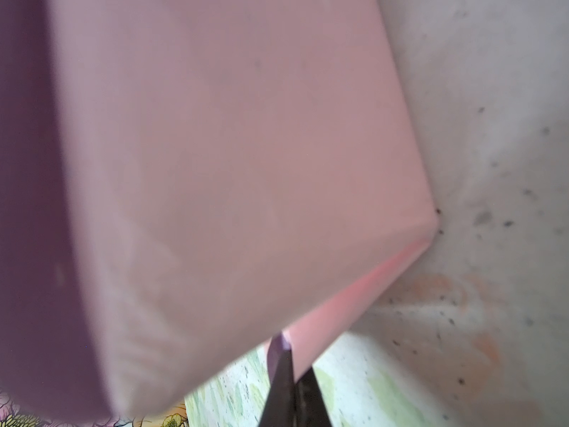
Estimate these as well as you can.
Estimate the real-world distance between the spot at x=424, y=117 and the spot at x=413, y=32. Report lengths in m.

0.022

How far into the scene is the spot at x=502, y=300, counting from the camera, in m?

0.056

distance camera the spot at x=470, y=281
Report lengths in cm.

6.1

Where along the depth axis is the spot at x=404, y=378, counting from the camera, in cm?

8.0

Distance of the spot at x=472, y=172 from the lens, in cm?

5.9

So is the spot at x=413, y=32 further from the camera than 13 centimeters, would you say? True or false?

False.

